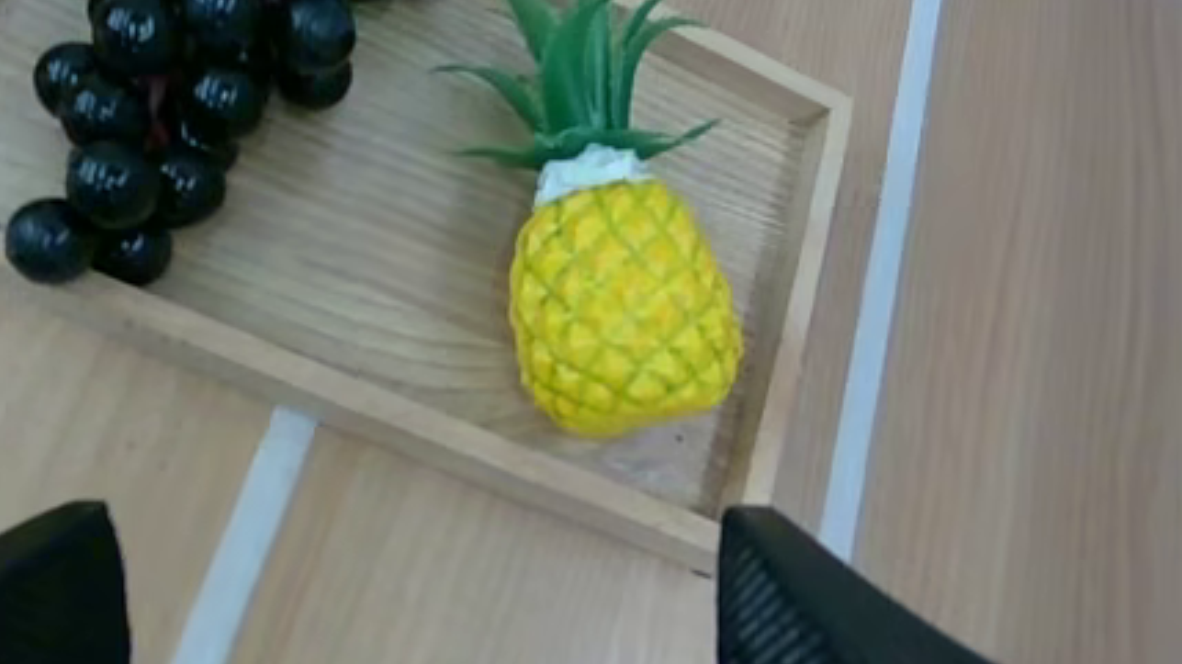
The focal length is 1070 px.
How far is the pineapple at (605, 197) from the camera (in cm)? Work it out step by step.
Actual span ≈ 10.7 cm
Edge pixels: (562, 10), (658, 421)
Span in the image = √((658 − 562)² + (421 − 10)²) = 422 px
Depth = focal length × actual span ÷ span in the image = 1070 × 10.7 ÷ 422 = 27.1 cm
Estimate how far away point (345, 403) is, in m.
0.273
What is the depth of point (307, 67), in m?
0.274
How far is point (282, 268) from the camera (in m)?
0.293
